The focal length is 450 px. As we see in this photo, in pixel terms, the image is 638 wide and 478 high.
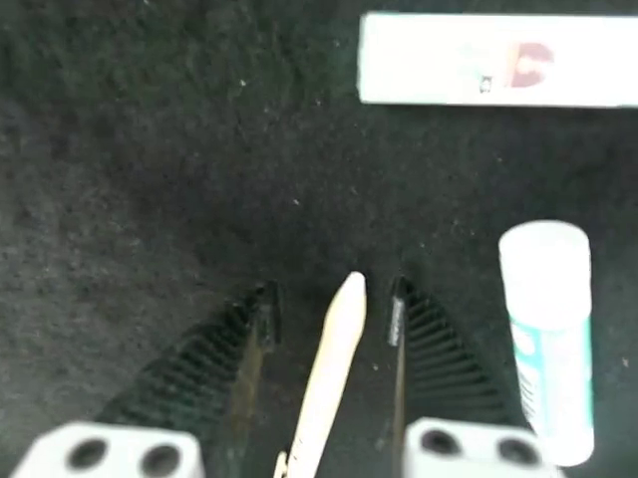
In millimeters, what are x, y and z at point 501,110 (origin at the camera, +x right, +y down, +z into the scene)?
(49, -32, 117)

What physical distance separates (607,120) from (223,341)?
112mm

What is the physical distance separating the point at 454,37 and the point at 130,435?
10.2 centimetres

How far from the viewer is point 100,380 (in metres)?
0.168

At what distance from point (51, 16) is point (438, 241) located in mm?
119

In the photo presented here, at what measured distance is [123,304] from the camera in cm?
15.2

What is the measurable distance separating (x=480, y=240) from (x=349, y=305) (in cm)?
4.4

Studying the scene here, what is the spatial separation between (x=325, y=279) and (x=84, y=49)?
3.62 inches

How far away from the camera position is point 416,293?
0.403ft

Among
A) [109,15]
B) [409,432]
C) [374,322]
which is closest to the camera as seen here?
[409,432]

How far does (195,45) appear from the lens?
0.371 feet

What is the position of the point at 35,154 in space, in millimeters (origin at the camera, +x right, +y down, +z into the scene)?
(-78, -22, 128)

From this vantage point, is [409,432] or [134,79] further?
[134,79]

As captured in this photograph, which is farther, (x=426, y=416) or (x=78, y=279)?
(x=78, y=279)

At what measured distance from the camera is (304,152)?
125mm

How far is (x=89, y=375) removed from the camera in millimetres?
167

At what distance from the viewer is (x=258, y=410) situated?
0.173 metres

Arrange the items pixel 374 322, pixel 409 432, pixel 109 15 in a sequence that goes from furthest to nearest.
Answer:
pixel 374 322 → pixel 109 15 → pixel 409 432

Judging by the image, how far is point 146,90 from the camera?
0.390 ft

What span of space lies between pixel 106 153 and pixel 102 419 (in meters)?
0.075

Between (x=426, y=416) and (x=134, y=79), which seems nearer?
(x=426, y=416)

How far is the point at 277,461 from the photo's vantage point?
0.186m

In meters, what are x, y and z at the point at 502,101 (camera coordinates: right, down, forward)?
(0.044, -0.031, 0.105)
